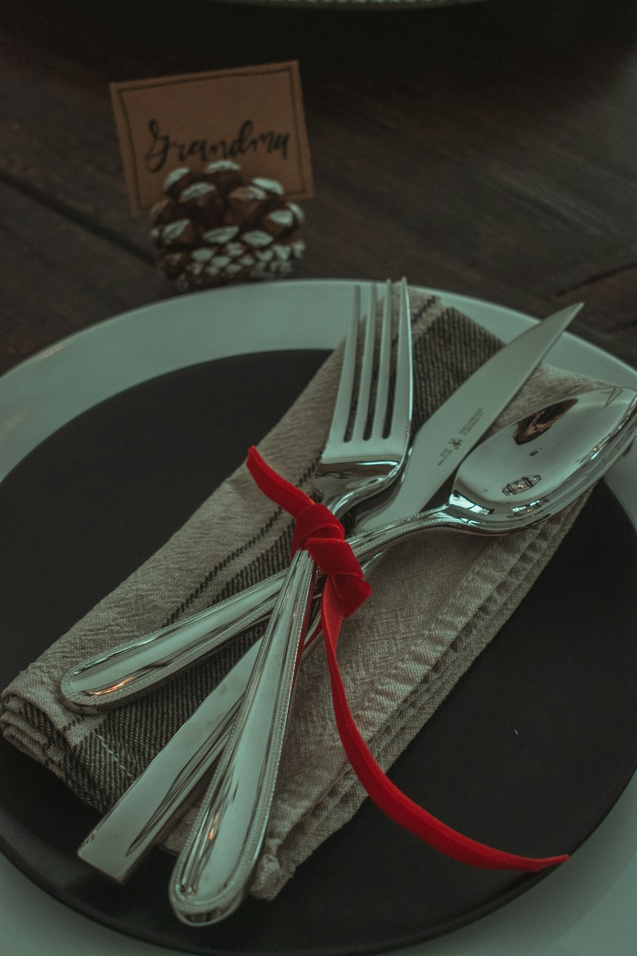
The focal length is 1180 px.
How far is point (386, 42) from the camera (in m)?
0.698
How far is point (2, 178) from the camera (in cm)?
60.8
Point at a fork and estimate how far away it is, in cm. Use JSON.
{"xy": [284, 638], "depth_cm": 34.5}
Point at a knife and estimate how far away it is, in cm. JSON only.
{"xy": [225, 701], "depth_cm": 33.9}
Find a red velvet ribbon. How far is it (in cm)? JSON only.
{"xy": [333, 614], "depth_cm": 35.2}
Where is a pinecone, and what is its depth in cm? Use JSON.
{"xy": [223, 229], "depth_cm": 50.9}
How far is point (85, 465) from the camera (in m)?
0.420
